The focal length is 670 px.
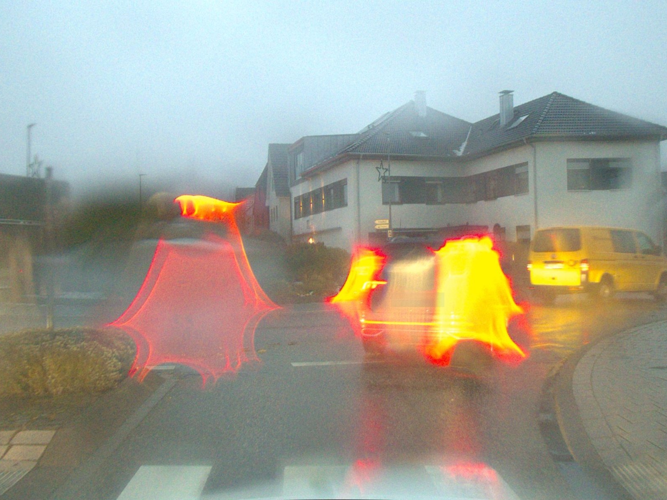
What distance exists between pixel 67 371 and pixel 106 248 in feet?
42.9

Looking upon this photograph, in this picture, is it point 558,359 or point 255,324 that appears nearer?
point 558,359

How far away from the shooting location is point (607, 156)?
123ft

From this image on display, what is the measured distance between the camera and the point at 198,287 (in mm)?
19512

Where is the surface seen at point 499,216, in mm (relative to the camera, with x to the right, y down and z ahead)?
(10064, -1918, 40794)

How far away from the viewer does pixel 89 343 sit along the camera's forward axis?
6.71m

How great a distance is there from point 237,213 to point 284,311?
2104 inches

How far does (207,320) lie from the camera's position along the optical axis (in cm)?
1418

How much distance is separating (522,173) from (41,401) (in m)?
36.0

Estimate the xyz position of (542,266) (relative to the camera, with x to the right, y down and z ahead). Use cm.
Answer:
(536, 42, 1727)

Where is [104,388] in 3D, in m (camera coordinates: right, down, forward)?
(-2.22, 1.27, 6.52)

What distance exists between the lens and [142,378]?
723 cm

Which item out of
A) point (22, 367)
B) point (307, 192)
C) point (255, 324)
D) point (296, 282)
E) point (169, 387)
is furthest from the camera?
point (307, 192)

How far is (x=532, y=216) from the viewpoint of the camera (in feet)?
123

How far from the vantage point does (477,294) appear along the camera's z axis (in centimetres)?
851

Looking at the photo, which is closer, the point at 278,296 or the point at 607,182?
the point at 278,296

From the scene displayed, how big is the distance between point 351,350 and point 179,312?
7213 millimetres

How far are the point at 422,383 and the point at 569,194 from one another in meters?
31.8

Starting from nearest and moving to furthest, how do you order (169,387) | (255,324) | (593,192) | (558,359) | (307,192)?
(169,387) < (558,359) < (255,324) < (593,192) < (307,192)

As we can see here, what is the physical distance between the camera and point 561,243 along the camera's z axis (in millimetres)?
16843

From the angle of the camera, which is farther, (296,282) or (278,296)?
(296,282)

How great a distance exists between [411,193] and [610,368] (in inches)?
1412

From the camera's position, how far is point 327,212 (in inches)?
1850
